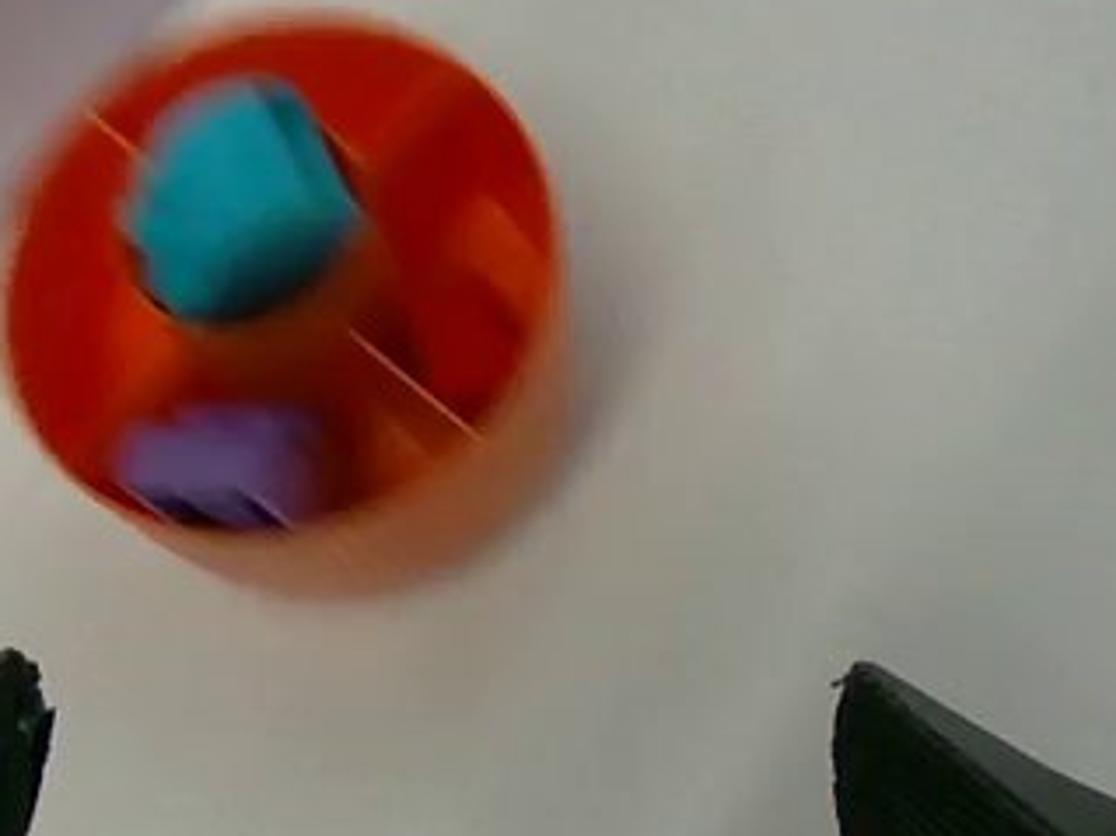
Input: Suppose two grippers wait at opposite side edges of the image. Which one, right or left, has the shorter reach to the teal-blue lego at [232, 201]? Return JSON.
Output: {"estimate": "left"}
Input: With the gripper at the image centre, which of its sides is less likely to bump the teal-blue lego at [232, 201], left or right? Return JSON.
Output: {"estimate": "right"}
